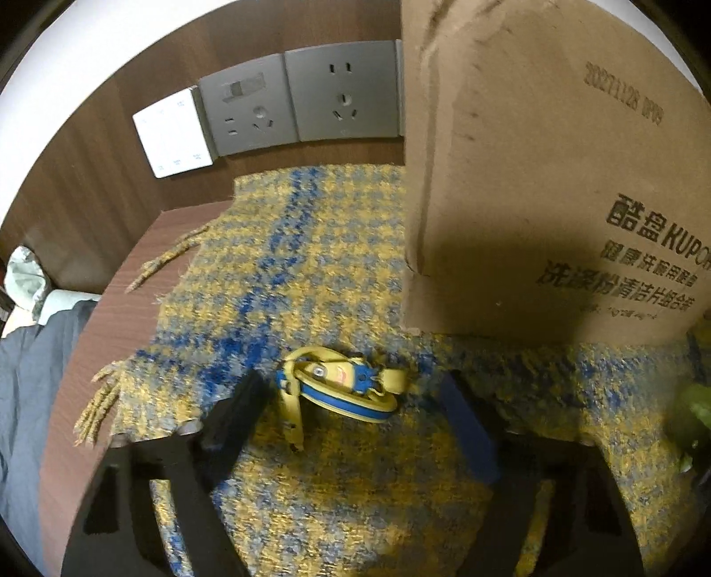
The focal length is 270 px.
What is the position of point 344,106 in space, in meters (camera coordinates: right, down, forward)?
(-0.006, -0.154, 0.177)

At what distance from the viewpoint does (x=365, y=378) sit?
103mm

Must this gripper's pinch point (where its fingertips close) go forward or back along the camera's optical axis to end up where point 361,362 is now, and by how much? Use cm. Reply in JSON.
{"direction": "back", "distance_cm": 2.3}

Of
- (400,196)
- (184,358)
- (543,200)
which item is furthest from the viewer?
(400,196)

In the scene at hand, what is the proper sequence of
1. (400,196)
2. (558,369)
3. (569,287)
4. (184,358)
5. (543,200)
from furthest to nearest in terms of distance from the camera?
1. (400,196)
2. (184,358)
3. (558,369)
4. (569,287)
5. (543,200)

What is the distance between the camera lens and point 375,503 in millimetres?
87

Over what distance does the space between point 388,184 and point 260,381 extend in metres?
0.19

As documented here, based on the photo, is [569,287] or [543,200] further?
[569,287]

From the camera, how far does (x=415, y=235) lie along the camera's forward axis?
0.285 feet

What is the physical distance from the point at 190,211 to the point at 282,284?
0.20 m

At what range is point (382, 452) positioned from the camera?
3.92 inches

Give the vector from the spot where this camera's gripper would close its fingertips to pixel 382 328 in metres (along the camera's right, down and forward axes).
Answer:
(0.015, -0.021, 0.007)

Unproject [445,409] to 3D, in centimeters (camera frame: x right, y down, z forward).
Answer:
(4.1, 4.7, 10.7)

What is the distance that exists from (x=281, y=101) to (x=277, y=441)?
0.24 metres

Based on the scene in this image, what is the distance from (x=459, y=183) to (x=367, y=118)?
16.5 centimetres

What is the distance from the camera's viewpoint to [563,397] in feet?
0.33

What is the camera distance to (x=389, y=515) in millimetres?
83

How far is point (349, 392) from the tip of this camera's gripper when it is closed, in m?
0.03

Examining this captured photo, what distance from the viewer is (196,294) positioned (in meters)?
0.16

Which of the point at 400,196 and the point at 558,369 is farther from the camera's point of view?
the point at 400,196

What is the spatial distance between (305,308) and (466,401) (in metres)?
0.10

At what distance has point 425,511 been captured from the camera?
0.08m

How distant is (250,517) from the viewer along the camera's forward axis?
0.08 meters

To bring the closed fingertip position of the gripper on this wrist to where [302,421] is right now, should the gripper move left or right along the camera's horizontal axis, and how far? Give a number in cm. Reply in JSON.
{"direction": "left", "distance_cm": 2.2}

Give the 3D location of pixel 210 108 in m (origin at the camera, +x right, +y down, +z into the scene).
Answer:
(-0.127, -0.173, 0.174)

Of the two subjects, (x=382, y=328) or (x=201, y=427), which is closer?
(x=201, y=427)

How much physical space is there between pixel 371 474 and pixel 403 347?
61mm
